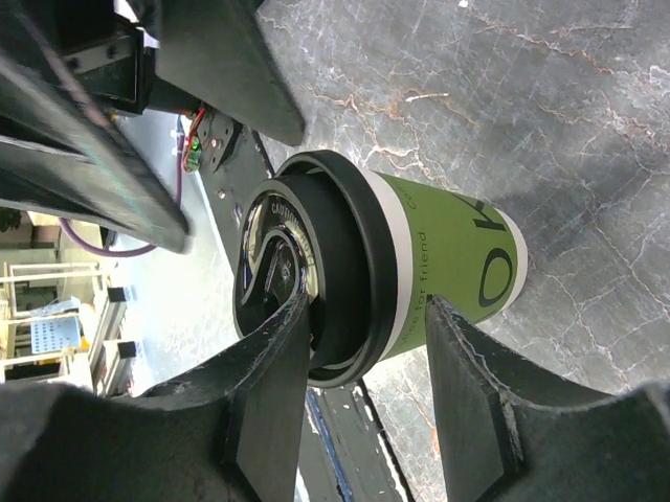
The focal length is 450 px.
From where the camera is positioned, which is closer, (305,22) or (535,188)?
(535,188)

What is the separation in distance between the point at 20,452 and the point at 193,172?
0.542 m

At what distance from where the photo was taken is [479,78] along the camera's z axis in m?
0.238

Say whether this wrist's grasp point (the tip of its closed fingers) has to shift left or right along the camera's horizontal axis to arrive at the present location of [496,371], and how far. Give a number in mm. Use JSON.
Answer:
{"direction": "right", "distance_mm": 18}

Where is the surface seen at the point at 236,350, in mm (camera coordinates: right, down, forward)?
(-21, 21, 97)

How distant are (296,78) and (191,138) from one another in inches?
7.71

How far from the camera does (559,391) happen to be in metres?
0.068

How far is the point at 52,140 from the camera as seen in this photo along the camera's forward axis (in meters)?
0.136

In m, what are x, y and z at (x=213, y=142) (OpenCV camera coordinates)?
(-0.128, -0.115, 0.493)

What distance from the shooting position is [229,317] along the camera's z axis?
19.18 inches

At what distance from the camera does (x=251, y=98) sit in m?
0.202

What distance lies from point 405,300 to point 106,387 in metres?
0.848

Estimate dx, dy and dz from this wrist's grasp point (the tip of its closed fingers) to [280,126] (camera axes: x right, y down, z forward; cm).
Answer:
(-3.6, -7.3, 5.6)

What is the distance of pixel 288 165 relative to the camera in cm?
16.7

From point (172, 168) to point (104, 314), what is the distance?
37.9 cm

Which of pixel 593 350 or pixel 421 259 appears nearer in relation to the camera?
pixel 421 259

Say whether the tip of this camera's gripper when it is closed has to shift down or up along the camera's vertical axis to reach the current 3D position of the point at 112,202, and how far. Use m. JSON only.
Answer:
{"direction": "up", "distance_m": 0.032}

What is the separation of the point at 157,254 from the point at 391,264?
59.8cm

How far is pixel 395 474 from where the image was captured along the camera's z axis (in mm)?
297

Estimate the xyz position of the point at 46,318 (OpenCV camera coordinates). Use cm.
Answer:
(-214.9, 50.7, 356.8)

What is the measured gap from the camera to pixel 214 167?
0.498 metres

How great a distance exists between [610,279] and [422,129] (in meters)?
0.139

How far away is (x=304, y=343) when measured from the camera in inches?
4.46

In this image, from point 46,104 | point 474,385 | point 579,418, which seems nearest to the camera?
point 579,418

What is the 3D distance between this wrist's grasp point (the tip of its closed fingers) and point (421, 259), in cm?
2.4

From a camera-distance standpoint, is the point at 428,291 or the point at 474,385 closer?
the point at 474,385

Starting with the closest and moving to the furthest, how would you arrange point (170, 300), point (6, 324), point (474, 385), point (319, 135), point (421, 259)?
1. point (474, 385)
2. point (421, 259)
3. point (319, 135)
4. point (170, 300)
5. point (6, 324)
